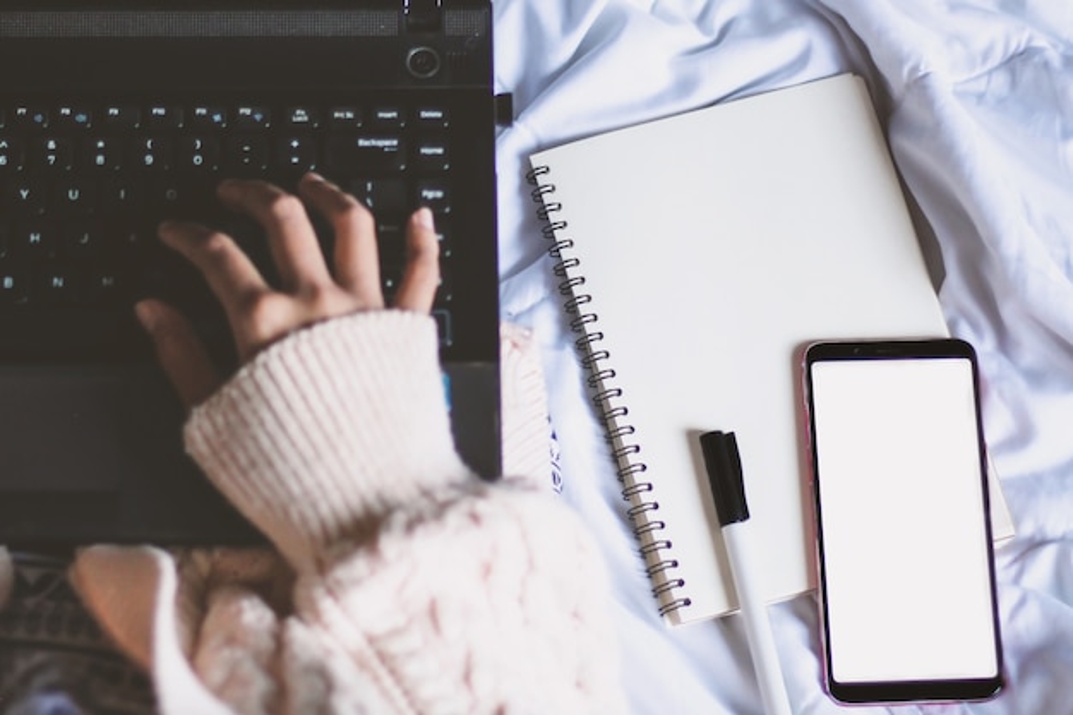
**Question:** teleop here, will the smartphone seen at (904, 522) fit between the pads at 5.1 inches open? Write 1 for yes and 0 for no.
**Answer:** 1

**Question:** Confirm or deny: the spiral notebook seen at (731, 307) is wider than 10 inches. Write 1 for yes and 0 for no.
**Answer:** 0

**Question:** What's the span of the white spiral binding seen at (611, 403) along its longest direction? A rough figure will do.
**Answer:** 8 inches

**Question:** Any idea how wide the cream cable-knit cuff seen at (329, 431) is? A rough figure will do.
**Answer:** 4 inches

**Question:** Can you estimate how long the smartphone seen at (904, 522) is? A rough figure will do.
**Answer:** 6 inches

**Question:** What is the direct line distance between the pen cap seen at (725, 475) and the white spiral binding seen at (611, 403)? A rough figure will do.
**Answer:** 2 inches

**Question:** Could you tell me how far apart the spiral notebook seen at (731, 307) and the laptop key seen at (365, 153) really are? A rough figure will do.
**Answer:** 7 inches

